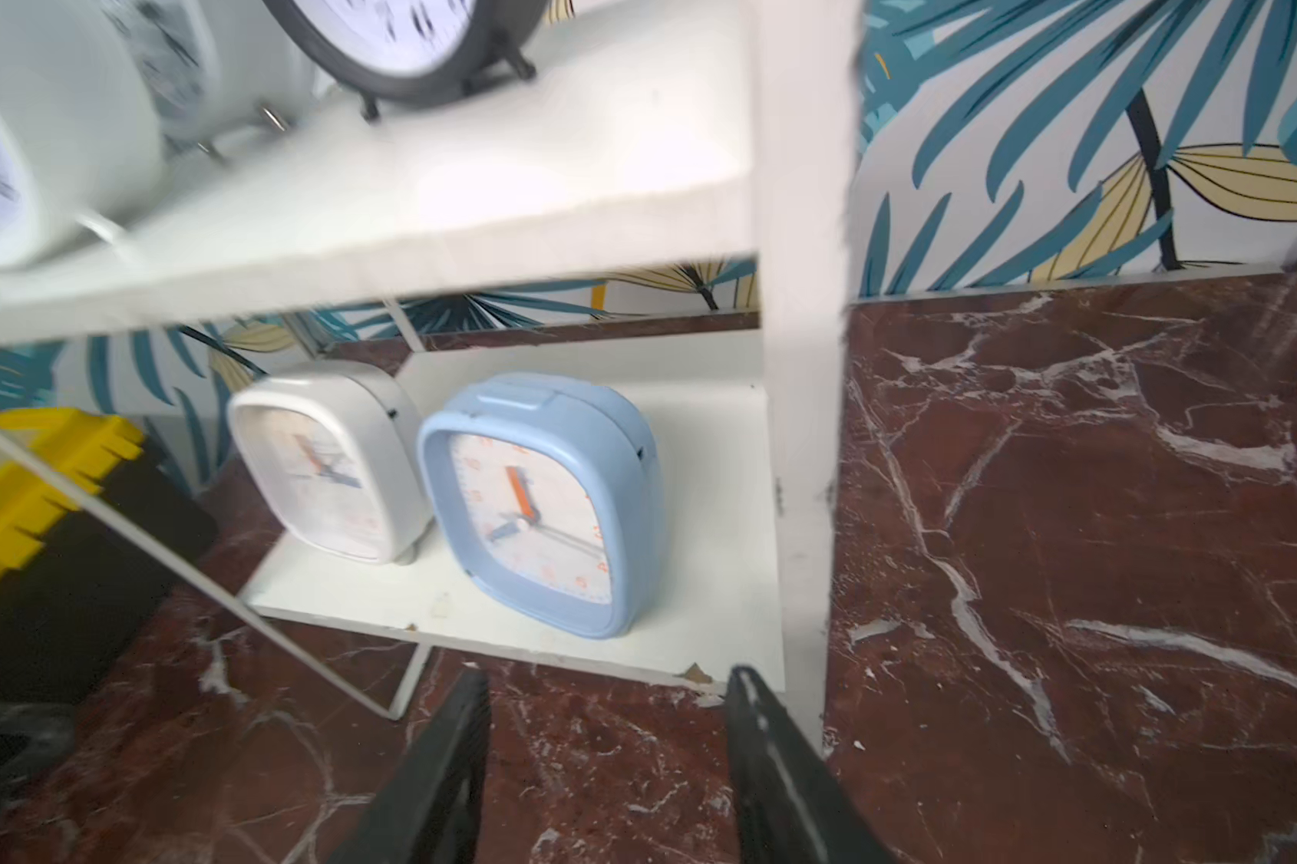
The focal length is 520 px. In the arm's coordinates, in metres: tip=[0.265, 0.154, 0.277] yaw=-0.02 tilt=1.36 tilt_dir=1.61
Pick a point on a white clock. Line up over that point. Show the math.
White clock: at (19, 127)
Where the gripper would land: below the picture
Offset right in the picture ≈ -0.129 m
Offset up in the picture ≈ 0.101 m
Picture right, in the arm's axes = (cos(yaw), sin(yaw)) = (cos(-0.02), sin(-0.02)) = (1.000, -0.020)
Picture up, in the arm's axes = (-sin(yaw), cos(yaw)) = (0.020, 1.000)
Move = offset right · picture right + offset up · picture up = -0.129 · (1.000, -0.020) + 0.101 · (0.020, 1.000) = (-0.127, 0.104) m
Target = tip + move = (0.265, 0.154) + (-0.127, 0.104) = (0.138, 0.258) m
Distance to move = √((-0.127)² + 0.104²) = 0.164 m
Lined up to begin with (within 0.02 m)? 0.164 ≥ 0.02, so no
